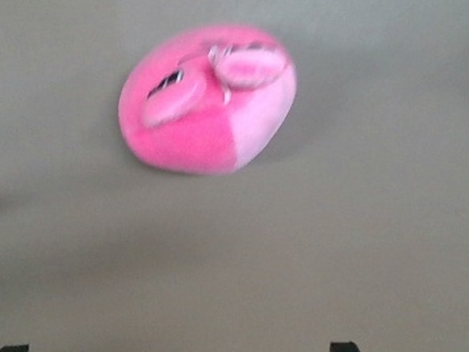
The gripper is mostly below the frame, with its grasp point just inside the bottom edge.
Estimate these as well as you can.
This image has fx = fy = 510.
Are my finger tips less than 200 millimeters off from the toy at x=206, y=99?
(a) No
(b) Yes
(a) No

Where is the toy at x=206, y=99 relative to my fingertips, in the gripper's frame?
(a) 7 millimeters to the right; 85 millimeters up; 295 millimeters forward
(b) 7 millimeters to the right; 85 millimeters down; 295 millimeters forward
(a) 7 millimeters to the right; 85 millimeters up; 295 millimeters forward

